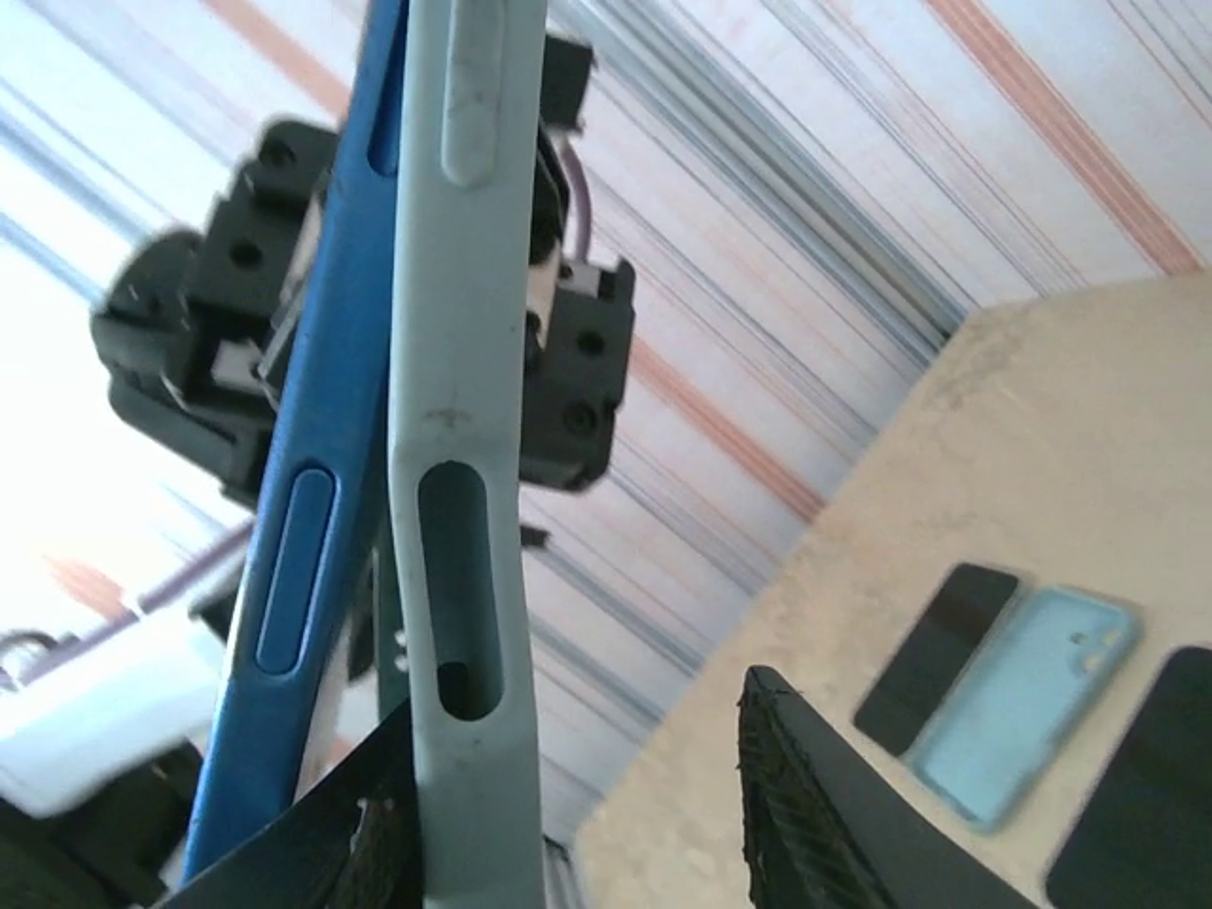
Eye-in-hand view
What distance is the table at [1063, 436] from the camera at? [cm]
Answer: The table at [1063, 436] sits about 56.7 centimeters away.
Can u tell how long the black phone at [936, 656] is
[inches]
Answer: Roughly 5.7 inches at its longest.
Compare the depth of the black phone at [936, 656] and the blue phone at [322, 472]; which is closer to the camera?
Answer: the blue phone
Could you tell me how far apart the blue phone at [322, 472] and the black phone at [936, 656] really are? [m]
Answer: Around 0.509 meters, point to point.
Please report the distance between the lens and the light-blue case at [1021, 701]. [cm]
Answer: The depth is 43.8 centimeters.
